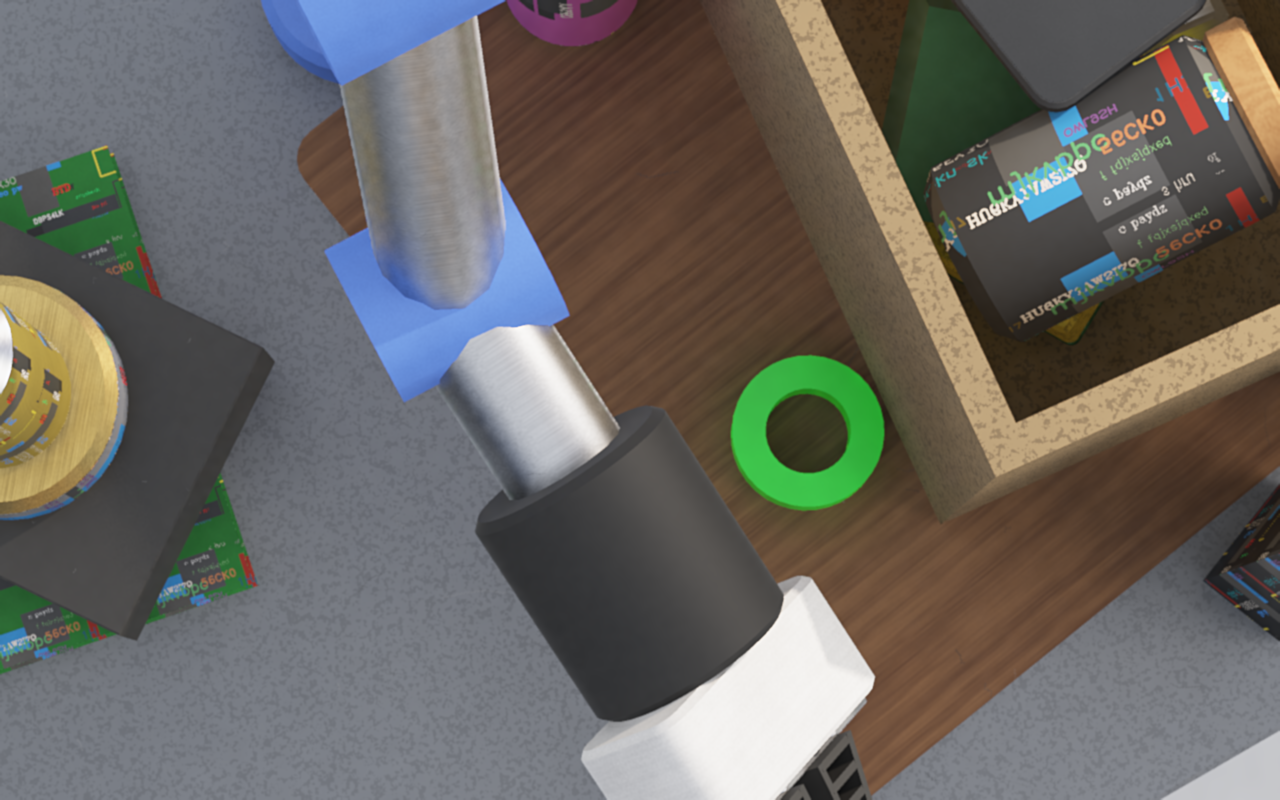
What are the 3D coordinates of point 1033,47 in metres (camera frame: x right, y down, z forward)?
(0.132, -0.119, 1.269)

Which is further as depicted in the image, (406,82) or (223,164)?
(223,164)

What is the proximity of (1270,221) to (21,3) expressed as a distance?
484mm

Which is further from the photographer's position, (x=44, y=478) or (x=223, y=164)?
(x=223, y=164)

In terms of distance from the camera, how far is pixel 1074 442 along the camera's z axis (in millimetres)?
1214

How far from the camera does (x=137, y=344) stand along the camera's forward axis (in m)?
1.365

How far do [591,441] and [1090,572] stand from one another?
0.963ft

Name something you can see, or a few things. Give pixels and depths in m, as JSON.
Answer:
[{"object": "jar", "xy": [1113, 182], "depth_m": 1.255}]

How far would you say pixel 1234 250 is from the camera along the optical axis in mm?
1432

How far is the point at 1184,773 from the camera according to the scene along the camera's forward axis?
55.75 inches

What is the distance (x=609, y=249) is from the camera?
4.707 ft

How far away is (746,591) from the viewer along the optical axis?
47.40 inches

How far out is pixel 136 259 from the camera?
55.79 inches

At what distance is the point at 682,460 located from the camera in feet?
3.953

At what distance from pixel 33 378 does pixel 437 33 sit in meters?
0.258

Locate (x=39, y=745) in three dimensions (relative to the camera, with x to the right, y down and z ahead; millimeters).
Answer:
(-225, 130, 1417)

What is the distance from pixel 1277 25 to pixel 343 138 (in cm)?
35.4

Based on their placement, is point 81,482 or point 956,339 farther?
point 81,482
